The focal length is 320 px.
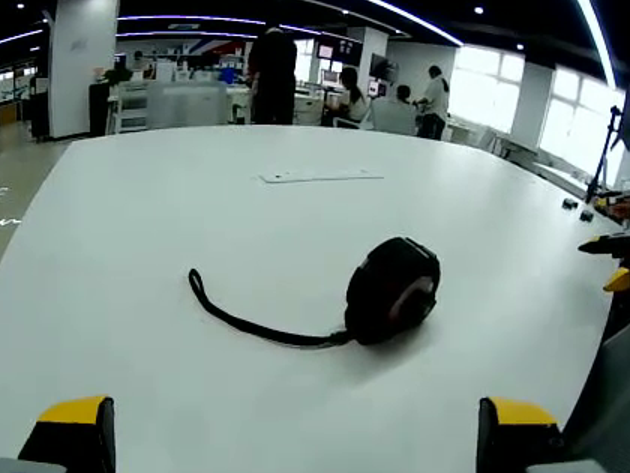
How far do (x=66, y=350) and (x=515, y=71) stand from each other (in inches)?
271.76

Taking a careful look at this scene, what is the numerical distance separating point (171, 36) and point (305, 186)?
23.141ft

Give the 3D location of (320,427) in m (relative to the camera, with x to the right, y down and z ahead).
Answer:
(0.004, 0.129, 0.188)

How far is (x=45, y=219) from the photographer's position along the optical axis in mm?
357

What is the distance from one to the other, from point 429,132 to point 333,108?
1.61m

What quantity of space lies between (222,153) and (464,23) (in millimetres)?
5999

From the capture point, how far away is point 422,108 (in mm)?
4137

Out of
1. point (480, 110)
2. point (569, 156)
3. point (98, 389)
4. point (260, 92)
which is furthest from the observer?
point (480, 110)

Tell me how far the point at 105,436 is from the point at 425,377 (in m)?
0.24

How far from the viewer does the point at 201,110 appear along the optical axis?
5.074 feet

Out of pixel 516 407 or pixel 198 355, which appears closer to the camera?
pixel 516 407

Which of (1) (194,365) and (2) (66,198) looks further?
(2) (66,198)

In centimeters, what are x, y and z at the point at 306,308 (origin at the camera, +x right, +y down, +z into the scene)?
(-0.8, 6.8, 29.4)

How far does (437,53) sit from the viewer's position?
585.3 cm

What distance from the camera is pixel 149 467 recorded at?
13.5 cm

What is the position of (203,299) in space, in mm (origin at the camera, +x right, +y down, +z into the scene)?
(-102, 56, 272)

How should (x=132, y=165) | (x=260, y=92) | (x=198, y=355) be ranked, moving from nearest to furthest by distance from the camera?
(x=198, y=355) < (x=132, y=165) < (x=260, y=92)

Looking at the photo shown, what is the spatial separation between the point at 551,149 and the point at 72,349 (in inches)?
252.59

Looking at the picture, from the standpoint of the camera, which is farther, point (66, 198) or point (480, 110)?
point (480, 110)

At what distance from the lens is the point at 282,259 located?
363mm

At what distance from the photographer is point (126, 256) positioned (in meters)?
0.32

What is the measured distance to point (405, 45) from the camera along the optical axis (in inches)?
254.27

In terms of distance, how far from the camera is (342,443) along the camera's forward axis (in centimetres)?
17.8
